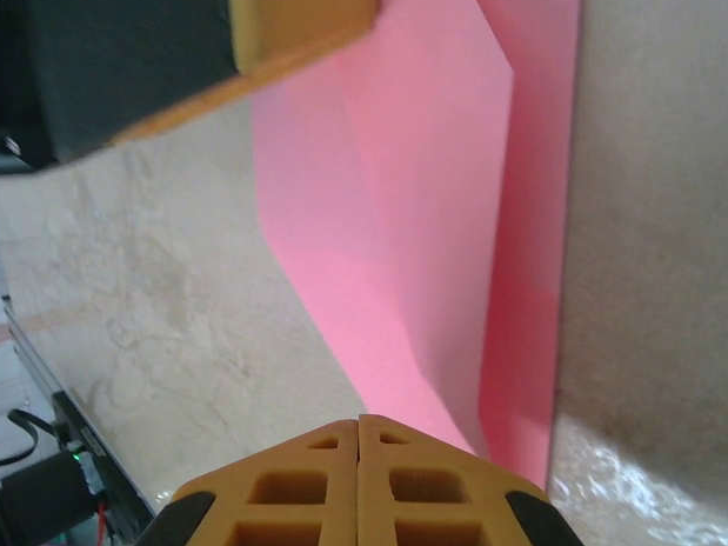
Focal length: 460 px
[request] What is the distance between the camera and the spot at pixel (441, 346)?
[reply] 11.5 centimetres from the camera.
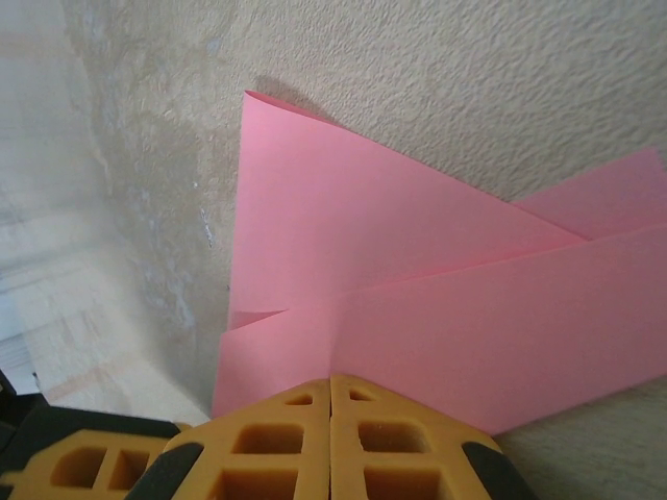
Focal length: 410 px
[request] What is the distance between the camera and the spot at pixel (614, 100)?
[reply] 4.4 centimetres from the camera.
